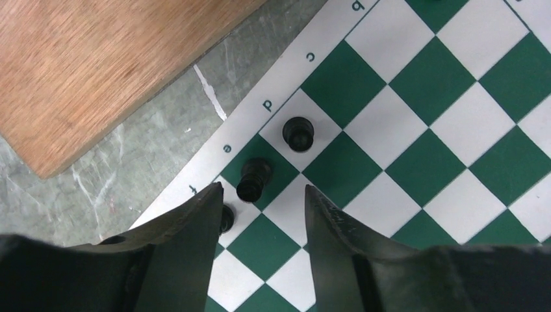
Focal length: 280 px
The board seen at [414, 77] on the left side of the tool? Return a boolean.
false
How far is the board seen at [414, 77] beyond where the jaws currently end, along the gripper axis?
6.0 centimetres
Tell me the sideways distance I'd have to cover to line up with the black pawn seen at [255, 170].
0.5 centimetres left
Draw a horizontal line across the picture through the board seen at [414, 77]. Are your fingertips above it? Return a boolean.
false
